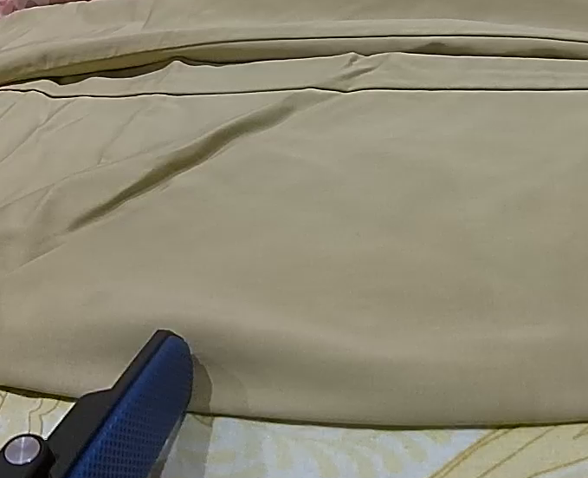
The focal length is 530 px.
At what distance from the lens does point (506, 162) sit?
16.9 centimetres

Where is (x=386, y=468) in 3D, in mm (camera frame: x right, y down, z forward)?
(16, 46, 98)

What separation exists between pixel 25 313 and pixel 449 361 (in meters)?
0.11

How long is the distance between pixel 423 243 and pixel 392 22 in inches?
6.45

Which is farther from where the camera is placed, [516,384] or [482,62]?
[482,62]

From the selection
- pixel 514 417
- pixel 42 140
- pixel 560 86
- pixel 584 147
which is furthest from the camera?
pixel 42 140

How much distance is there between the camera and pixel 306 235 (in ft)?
0.51

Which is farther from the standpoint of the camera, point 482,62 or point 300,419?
point 482,62

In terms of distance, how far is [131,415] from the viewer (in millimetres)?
92

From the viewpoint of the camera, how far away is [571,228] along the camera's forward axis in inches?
5.43

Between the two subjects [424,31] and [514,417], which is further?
[424,31]

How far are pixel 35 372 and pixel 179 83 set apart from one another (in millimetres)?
174

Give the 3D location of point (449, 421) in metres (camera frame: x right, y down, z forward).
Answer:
(0.030, 0.038, 0.102)

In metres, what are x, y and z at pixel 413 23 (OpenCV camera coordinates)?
(0.060, -0.113, 0.259)

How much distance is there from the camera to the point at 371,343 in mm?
117

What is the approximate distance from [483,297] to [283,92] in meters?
0.15

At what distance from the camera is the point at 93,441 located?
3.24 inches

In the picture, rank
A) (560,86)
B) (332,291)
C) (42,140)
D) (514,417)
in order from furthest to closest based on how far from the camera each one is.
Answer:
(42,140), (560,86), (332,291), (514,417)

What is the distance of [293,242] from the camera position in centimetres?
15.4

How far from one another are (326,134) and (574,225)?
101mm

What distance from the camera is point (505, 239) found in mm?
140

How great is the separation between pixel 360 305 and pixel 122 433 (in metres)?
0.07

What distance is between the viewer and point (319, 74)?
0.24m
